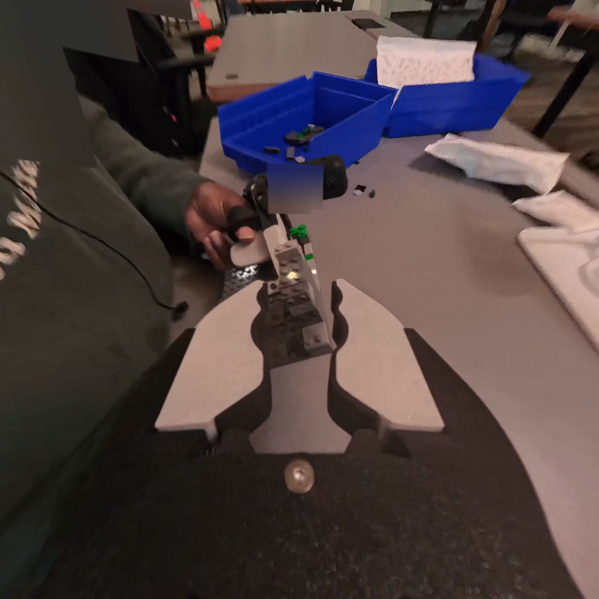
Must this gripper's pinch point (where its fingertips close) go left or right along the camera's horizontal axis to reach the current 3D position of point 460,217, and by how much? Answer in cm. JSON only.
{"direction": "right", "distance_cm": 26.7}

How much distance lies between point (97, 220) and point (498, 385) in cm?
41.5

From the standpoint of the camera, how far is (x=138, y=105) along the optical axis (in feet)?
3.245

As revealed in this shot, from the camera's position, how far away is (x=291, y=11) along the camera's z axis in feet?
7.358

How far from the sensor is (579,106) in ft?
8.424

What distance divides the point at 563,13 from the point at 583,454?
2.393m

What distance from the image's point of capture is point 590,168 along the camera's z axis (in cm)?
181.3

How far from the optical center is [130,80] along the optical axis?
94.3cm

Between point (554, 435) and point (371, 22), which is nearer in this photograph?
point (554, 435)

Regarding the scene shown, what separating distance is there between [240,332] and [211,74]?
36.08 inches

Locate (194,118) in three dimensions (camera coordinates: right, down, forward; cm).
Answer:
(-46.6, -80.4, 111.5)

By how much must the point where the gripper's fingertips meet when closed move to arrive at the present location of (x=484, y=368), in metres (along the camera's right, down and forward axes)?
(0.195, 0.082, 0.122)

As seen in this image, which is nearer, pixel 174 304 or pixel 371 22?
pixel 174 304

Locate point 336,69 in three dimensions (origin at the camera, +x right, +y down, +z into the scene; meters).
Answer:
(0.112, -0.707, 0.771)

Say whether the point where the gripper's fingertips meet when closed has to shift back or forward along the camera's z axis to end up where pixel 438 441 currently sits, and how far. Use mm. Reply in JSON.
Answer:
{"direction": "back", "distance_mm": 85}

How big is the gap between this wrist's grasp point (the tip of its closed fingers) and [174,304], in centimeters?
24.2

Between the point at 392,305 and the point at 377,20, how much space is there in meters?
1.621

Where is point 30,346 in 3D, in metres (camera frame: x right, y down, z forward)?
(-0.164, 0.029, 0.153)

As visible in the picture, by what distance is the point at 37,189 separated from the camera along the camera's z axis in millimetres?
183

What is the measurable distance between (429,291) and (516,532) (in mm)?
315

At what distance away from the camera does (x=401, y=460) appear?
5.2cm

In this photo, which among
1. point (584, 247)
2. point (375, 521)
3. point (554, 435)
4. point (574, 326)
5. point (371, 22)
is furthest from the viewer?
point (371, 22)

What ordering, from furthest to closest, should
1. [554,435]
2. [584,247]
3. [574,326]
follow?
[584,247], [574,326], [554,435]

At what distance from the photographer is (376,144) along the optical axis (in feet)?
1.813

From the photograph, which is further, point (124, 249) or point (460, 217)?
point (460, 217)

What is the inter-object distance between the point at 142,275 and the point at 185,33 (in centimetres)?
167.8

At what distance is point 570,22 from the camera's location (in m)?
1.355
